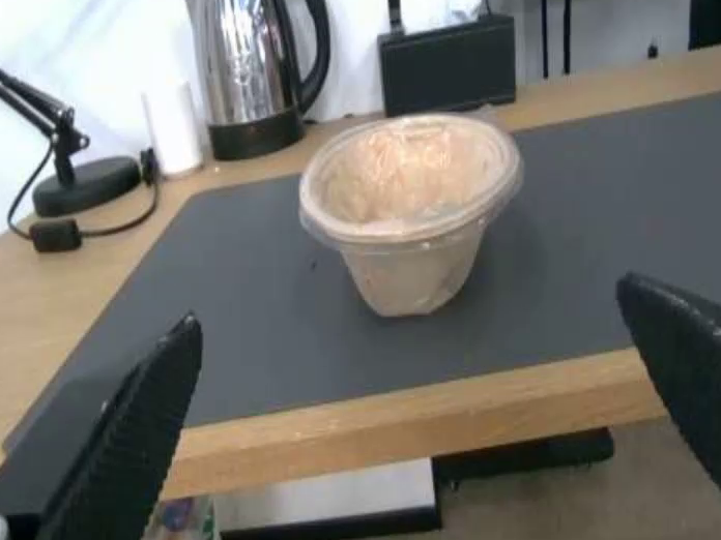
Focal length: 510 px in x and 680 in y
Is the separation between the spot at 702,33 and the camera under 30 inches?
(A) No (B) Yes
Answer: A
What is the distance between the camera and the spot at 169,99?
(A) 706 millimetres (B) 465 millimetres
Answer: A
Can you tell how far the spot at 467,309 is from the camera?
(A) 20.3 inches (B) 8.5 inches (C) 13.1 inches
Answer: C
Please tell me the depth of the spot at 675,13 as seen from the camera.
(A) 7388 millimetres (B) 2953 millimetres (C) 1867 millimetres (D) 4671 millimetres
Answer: B
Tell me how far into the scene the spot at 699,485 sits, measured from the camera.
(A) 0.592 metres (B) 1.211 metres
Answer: B
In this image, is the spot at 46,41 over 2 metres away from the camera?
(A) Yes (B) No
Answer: B
